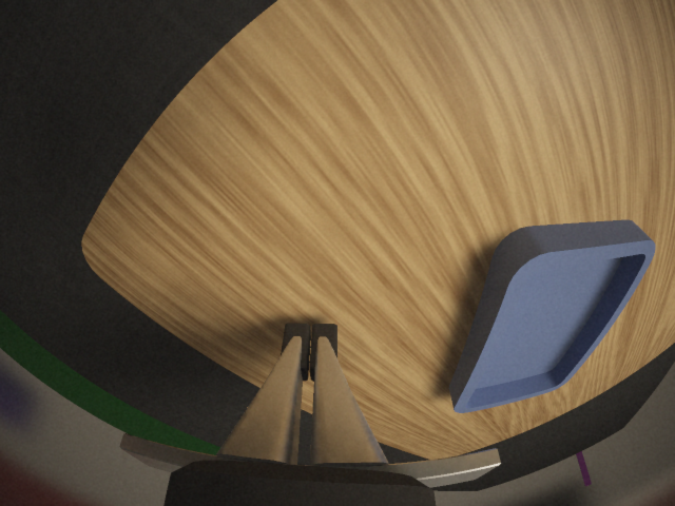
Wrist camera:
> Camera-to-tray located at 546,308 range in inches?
roughly 4.9 inches
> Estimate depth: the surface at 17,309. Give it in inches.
roughly 5.6 inches
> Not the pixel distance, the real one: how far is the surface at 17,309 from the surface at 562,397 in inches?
roughly 19.5 inches
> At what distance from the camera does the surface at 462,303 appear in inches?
roughly 4.9 inches
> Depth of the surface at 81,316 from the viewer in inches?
roughly 5.4 inches
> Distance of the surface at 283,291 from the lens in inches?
roughly 4.7 inches
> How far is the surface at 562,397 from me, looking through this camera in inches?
roughly 8.7 inches
